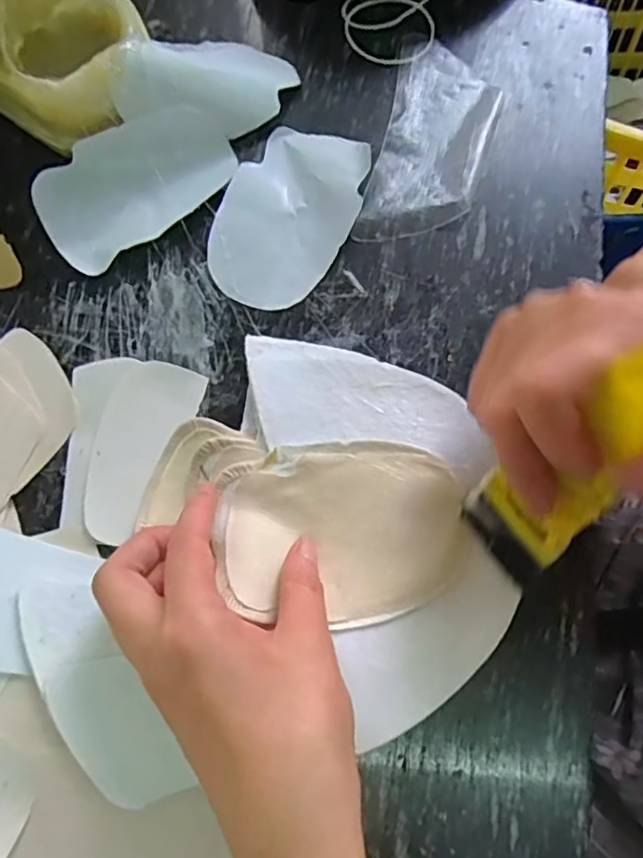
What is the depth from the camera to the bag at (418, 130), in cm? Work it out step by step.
Edge pixels: (437, 41), (378, 242)
True span across the line of sight ≈ 12.0 cm
Apparent span = √((437 - 378)² + (242 - 41)²) = 209 px
Focal length ≈ 590 px
Distance from the camera = focal length × true span / apparent span = 590 × 12.0 / 209 = 33.9 cm
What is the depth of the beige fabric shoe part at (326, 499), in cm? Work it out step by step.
Edge pixels: (140, 510), (461, 552)
True span across the line of sight ≈ 14.6 cm
Apparent span = √((461 - 140)² + (552 - 510)²) = 324 px
Distance from the camera = focal length × true span / apparent span = 590 × 14.6 / 324 = 26.6 cm
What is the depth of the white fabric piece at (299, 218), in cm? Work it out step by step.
Edge pixels: (327, 135), (250, 308)
True span across the line of sight ≈ 10.3 cm
Apparent span = √((327 - 250)² + (308 - 135)²) = 189 px
Distance from the camera = focal length × true span / apparent span = 590 × 10.3 / 189 = 32.2 cm
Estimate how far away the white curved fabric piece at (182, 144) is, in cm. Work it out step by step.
Edge pixels: (245, 45), (81, 273)
True span across the line of sight ≈ 15.4 cm
Apparent span = √((245 - 81)² + (273 - 45)²) = 281 px
Distance from the camera = focal length × true span / apparent span = 590 × 15.4 / 281 = 32.3 cm
